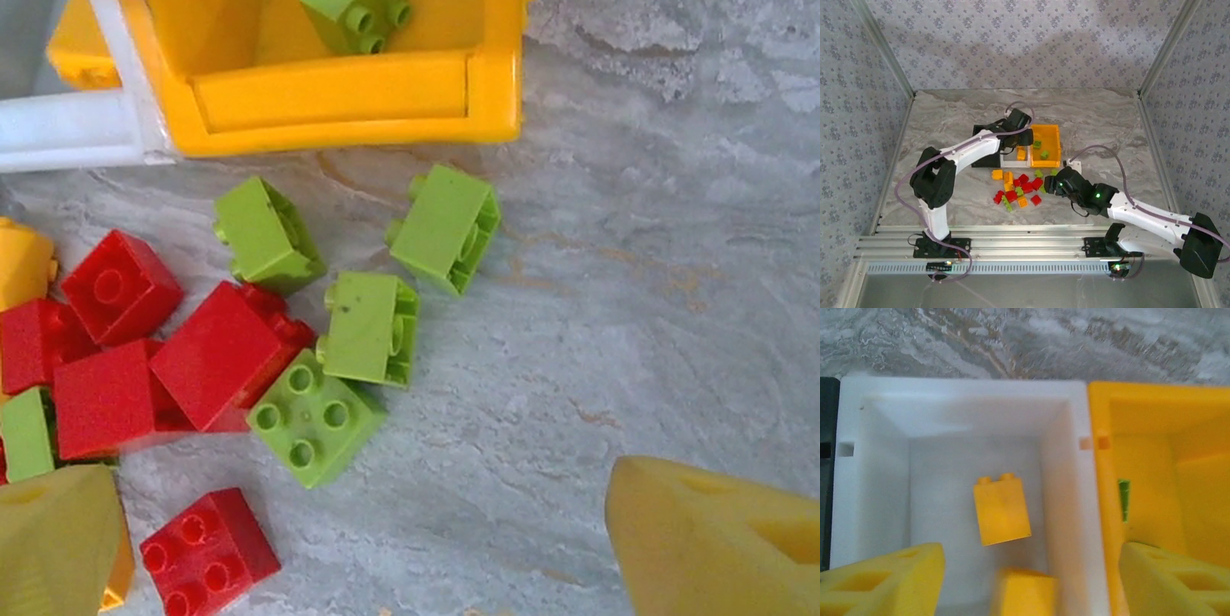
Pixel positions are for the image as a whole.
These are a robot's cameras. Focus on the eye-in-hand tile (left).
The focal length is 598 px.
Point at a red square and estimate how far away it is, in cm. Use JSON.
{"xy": [206, 555], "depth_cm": 18.6}
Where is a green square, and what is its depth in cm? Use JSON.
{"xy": [311, 418], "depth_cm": 18.6}
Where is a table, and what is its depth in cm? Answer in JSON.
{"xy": [660, 280], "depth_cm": 18.3}
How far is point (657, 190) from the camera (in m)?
0.19
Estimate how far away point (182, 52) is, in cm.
19.9
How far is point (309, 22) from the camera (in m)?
0.24
